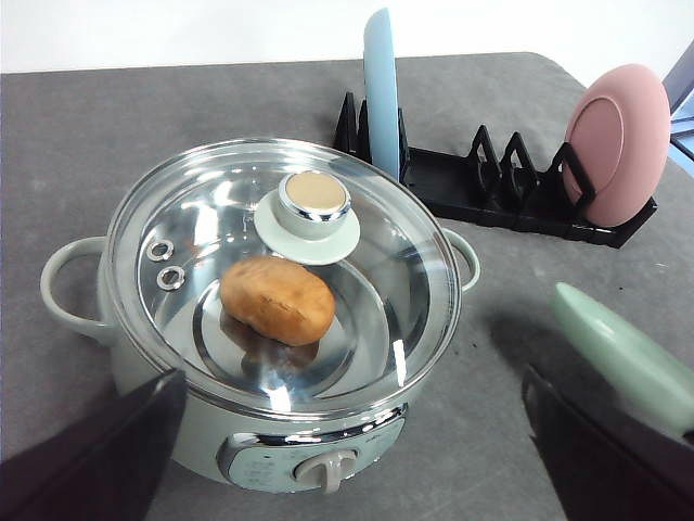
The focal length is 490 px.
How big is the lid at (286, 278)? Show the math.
True size ≈ 24.0 cm
Edge pixels: (105, 278), (458, 278)
Size in pixels = 458 - 105 = 353 px
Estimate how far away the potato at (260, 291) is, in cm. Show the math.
True size ≈ 9.3 cm
Edge pixels: (222, 277), (332, 319)
Size in pixels = √((332 - 222)² + (319 - 277)²) = 118 px
Depth = focal length × true size / size in pixels = 490 × 9.3 / 118 = 38.6 cm
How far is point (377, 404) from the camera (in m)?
0.296
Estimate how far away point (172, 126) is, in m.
0.615
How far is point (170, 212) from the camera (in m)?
0.357
